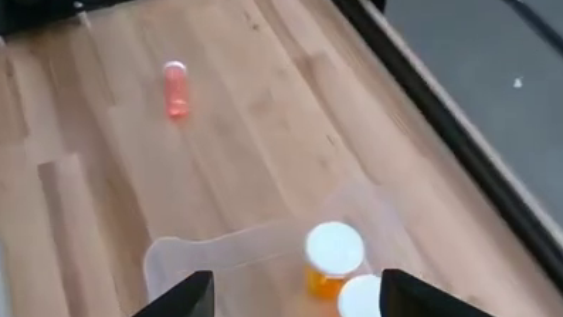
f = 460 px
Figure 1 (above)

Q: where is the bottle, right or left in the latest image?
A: left
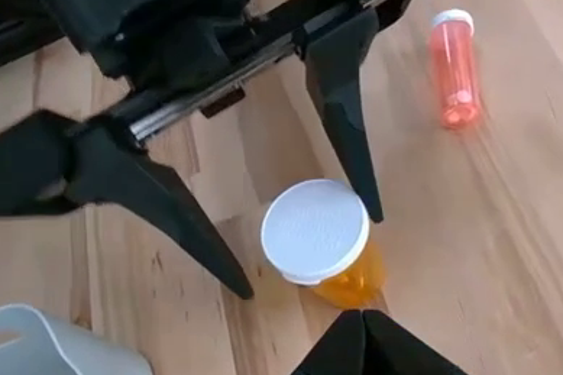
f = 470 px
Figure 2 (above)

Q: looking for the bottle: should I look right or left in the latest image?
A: right
